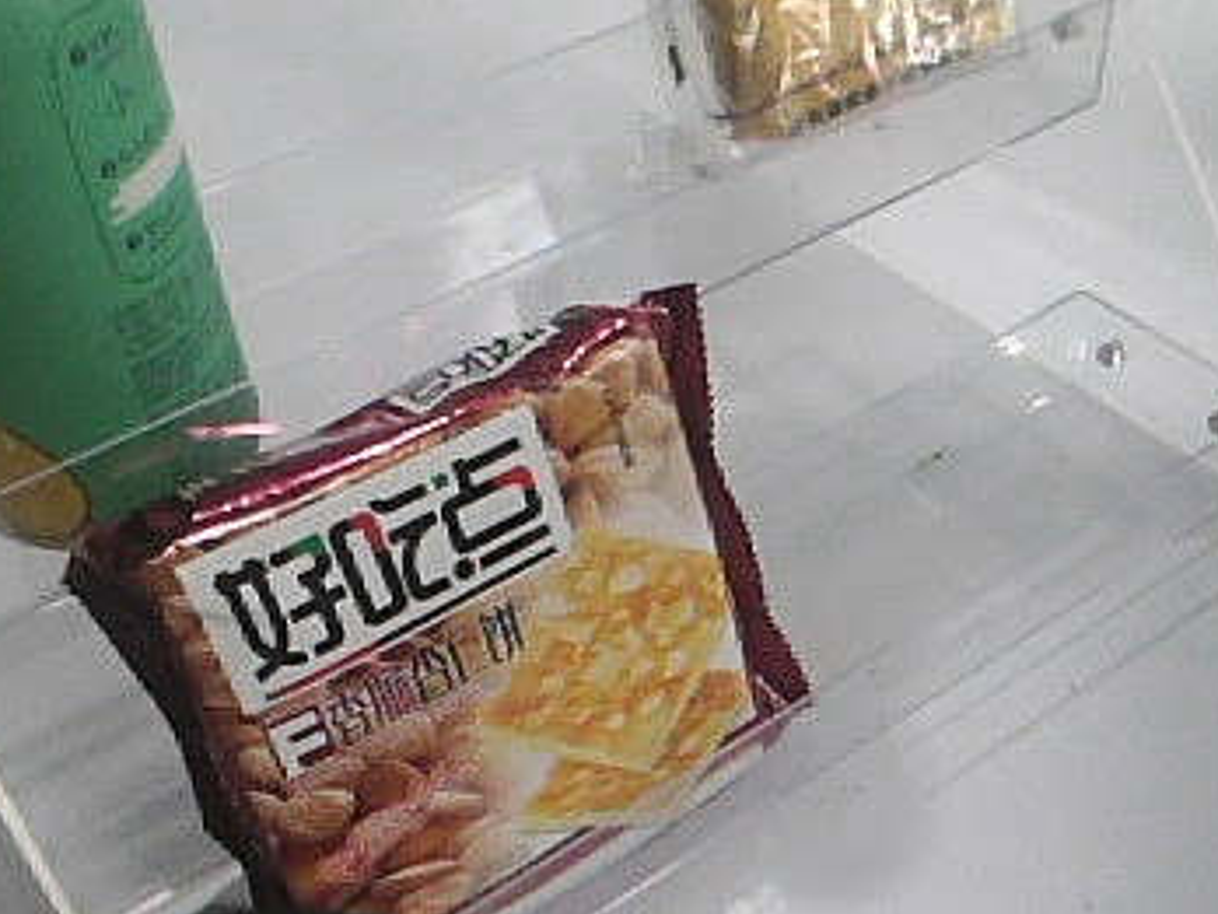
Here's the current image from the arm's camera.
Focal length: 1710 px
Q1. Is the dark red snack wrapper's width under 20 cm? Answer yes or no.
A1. Yes.

